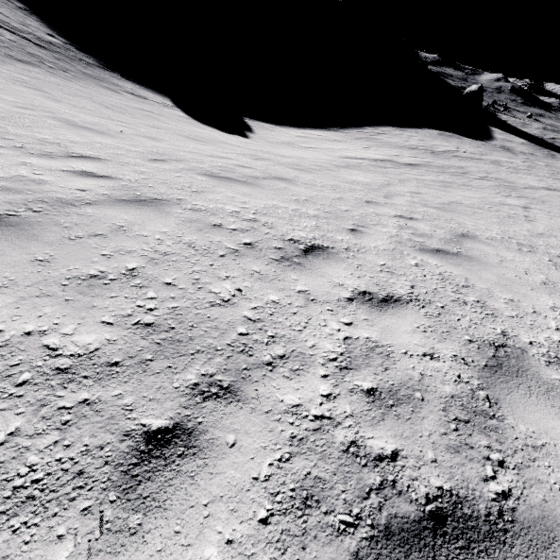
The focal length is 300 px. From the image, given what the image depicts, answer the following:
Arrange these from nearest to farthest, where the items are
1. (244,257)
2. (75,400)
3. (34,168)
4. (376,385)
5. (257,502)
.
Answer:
(257,502) → (75,400) → (376,385) → (244,257) → (34,168)

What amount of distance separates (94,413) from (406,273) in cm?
351

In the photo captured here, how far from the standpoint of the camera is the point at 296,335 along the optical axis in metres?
2.33

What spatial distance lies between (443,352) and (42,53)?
982 inches

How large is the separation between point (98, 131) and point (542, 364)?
913cm

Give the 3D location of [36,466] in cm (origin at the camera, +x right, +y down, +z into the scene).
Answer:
(-101, 77, 122)

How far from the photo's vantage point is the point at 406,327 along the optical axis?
9.09 feet

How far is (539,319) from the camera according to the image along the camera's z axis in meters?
3.50

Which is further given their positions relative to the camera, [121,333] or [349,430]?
[121,333]

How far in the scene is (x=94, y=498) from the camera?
119cm

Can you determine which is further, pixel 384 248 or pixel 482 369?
pixel 384 248

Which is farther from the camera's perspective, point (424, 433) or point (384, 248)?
point (384, 248)

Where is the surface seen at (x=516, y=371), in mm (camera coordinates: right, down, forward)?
(1969, 766, 2557)

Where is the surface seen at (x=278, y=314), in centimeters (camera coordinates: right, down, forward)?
(-2, 29, 250)

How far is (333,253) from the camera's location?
384 centimetres

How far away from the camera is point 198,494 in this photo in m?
1.29

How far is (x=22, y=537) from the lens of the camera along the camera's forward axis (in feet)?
3.42

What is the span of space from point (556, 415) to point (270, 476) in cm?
218

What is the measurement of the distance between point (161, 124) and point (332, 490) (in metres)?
13.9

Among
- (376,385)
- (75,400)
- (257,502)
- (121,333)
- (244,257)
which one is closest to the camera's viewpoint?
(257,502)

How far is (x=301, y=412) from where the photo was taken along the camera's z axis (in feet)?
5.77

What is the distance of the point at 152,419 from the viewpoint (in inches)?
59.4

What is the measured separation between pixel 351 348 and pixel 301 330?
16.0 inches
